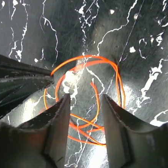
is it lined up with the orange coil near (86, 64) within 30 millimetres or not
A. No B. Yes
B. Yes
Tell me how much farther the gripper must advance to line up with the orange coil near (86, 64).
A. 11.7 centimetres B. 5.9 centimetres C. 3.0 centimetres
B. 5.9 centimetres
